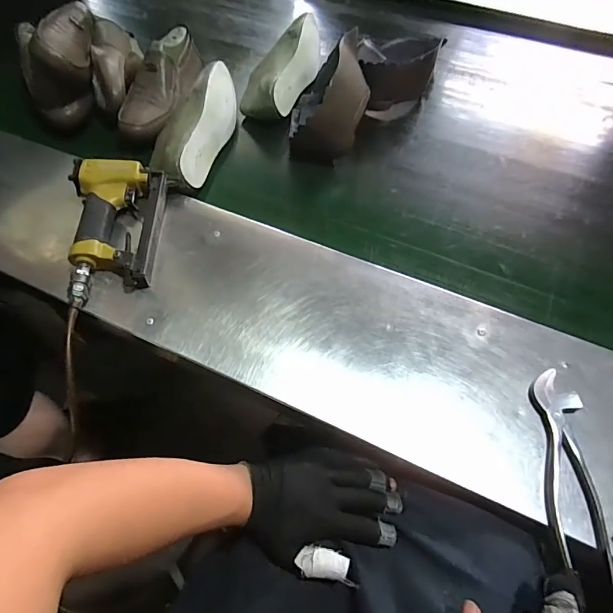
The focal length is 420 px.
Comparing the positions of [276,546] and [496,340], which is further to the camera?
[496,340]

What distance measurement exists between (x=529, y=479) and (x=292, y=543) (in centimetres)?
24.2

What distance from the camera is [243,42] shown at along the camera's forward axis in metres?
0.892

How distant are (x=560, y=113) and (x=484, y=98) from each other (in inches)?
5.34

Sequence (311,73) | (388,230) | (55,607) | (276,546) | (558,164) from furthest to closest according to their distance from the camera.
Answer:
1. (311,73)
2. (558,164)
3. (388,230)
4. (276,546)
5. (55,607)

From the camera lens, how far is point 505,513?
0.435 meters

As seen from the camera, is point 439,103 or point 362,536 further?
point 439,103

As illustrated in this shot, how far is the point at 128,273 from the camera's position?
514mm

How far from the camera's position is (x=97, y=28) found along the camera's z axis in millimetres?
812

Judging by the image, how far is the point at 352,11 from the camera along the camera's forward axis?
1.067 m

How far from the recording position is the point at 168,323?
50.4 cm

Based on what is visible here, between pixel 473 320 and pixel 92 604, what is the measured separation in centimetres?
82.7

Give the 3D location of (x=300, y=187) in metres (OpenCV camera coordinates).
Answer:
(-0.012, -0.205, 0.713)

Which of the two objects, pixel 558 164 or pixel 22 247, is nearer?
pixel 558 164

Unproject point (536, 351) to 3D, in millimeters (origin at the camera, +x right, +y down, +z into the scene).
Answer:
(264, 52, 488)

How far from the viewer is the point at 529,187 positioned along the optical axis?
67.1 centimetres

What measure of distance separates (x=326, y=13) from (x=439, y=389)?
40.26 inches

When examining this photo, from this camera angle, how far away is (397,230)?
2.059ft

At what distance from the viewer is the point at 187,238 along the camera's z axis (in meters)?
0.561

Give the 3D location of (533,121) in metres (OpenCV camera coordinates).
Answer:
(0.413, -0.338, 0.771)

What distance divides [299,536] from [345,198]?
500 mm

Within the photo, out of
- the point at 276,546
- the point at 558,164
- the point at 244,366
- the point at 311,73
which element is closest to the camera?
the point at 276,546

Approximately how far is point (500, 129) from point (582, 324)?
1.296 feet
